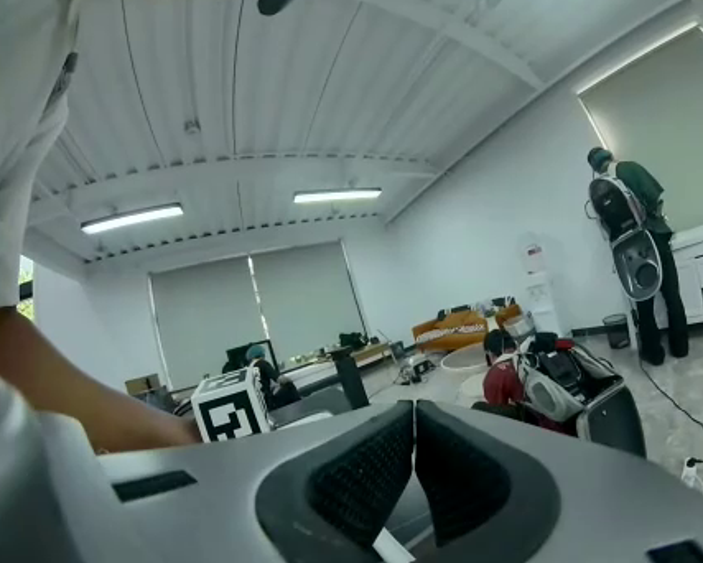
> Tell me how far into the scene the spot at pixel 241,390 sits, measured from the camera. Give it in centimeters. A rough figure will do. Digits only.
24
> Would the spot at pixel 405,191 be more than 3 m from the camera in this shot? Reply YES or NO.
YES
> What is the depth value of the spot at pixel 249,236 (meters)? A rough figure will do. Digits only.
4.55
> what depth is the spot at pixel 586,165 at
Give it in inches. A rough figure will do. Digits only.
65
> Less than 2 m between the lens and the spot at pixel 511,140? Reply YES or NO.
NO
